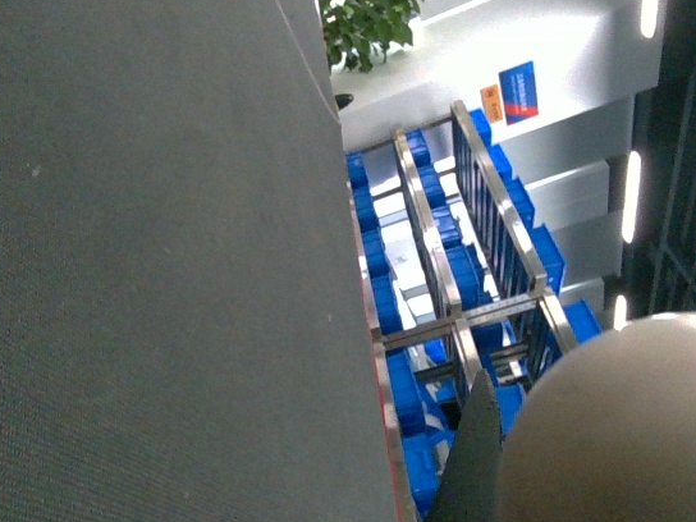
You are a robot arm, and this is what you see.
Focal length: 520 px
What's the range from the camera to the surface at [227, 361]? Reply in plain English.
Somewhere near 448 mm.
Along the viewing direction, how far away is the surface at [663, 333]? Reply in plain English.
Close to 88 mm.
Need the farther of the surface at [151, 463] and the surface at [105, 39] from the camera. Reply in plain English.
It's the surface at [105, 39].
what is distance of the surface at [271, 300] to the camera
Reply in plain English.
It's 487 mm away.
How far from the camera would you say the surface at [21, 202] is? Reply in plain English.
It's roughly 264 mm from the lens.
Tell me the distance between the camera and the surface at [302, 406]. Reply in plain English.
About 425 mm from the camera.
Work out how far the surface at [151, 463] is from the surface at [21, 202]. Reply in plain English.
Approximately 164 mm.
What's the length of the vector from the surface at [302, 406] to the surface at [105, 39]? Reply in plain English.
Roughly 340 mm in a straight line.
